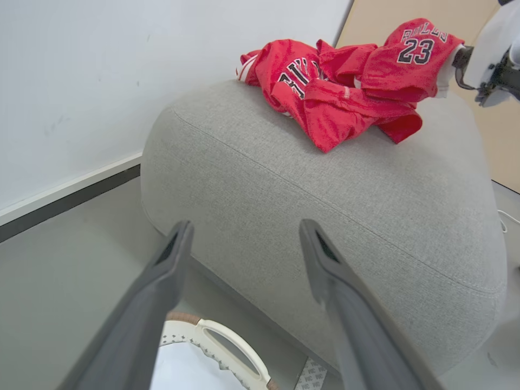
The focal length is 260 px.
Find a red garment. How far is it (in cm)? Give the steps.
Location: (404, 64)
Endpoints: (378, 47), (437, 78)
Apparent size = sqrt((437 - 378)^2 + (78 - 47)^2) = 67 px
Actual size ≈ 8.5 cm
Depth = focal length * actual size / apparent size = 260 * 8.5 / 67 = 33.0 cm
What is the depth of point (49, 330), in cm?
43.8
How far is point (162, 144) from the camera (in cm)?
41.3
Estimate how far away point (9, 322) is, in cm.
43.0
